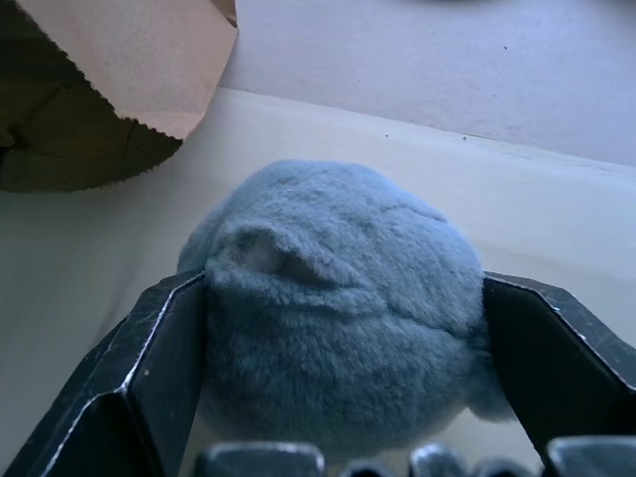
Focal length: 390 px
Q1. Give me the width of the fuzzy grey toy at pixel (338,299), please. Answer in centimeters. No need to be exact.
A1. 6

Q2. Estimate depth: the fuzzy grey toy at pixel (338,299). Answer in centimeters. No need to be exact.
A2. 8

